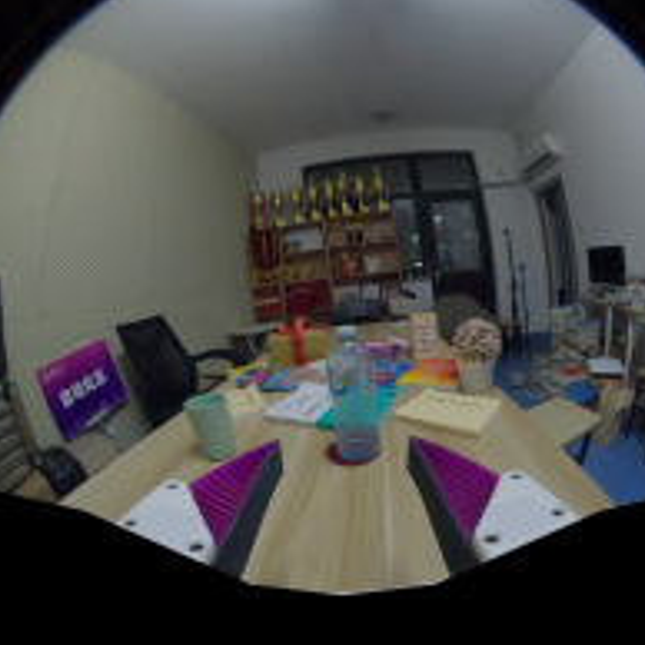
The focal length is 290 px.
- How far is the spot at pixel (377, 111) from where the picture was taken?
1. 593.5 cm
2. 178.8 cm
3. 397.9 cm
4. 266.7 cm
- 4
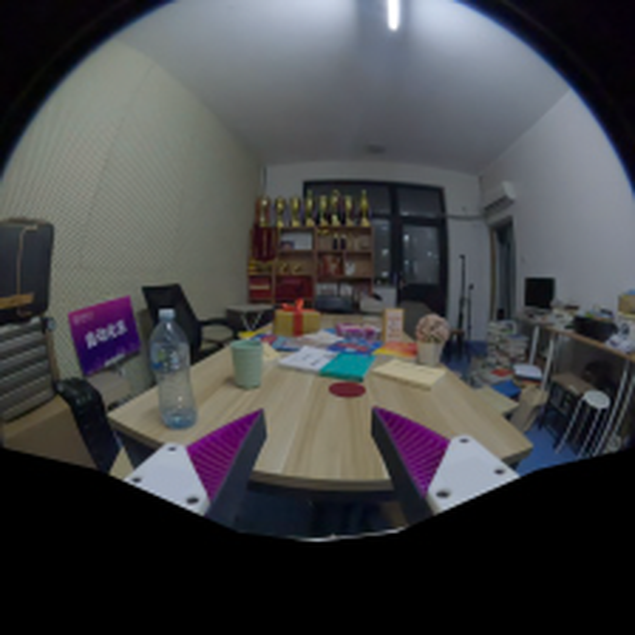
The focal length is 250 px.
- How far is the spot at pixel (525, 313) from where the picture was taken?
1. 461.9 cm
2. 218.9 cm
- 2
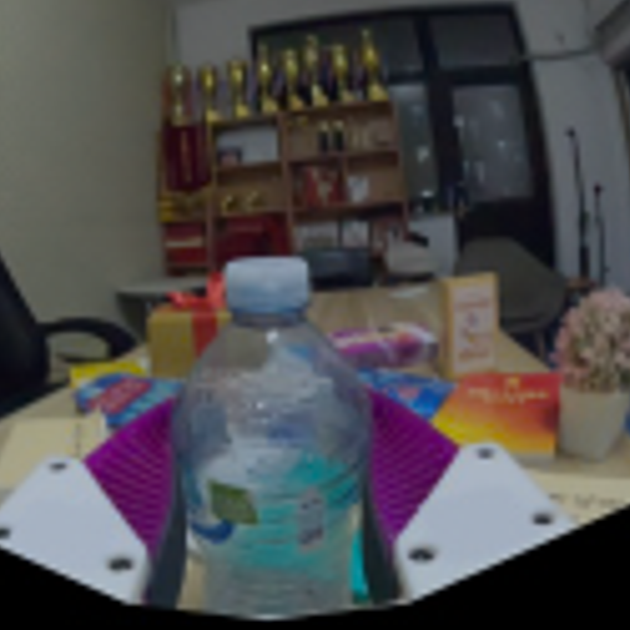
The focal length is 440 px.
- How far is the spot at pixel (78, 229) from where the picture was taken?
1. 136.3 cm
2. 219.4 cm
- 2
